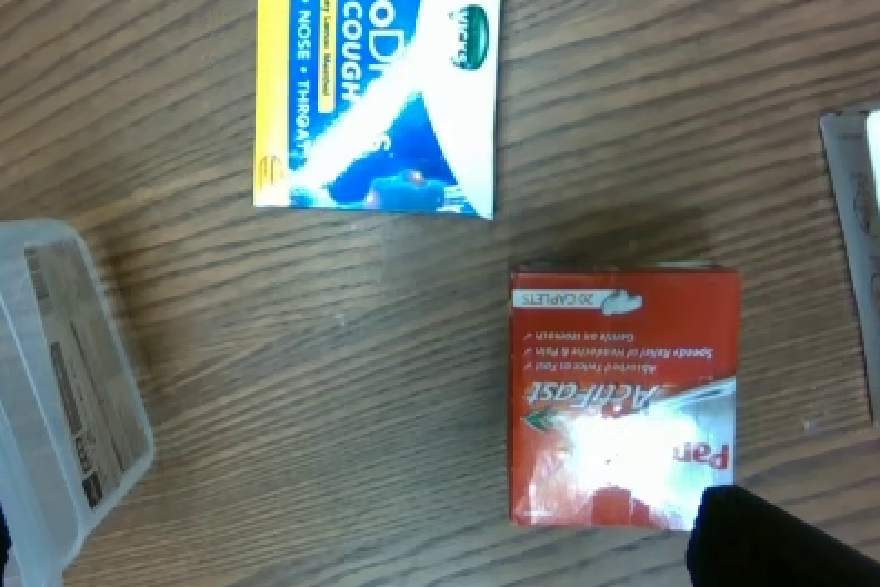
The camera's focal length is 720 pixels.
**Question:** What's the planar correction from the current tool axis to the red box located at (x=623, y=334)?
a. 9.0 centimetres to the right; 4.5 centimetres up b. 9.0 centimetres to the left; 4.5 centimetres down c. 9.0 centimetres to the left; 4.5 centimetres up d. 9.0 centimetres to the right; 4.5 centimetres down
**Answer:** d

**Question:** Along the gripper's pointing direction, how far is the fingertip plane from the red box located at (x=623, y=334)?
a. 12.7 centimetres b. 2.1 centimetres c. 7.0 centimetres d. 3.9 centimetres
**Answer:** a

